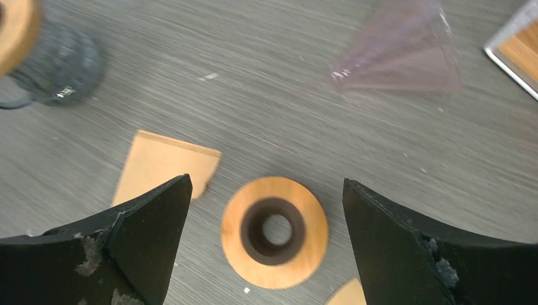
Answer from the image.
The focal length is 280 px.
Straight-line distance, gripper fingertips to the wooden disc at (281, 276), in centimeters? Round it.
13 centimeters
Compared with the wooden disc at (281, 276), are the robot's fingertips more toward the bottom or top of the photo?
top
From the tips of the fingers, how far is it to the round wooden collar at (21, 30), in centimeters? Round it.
29 centimeters
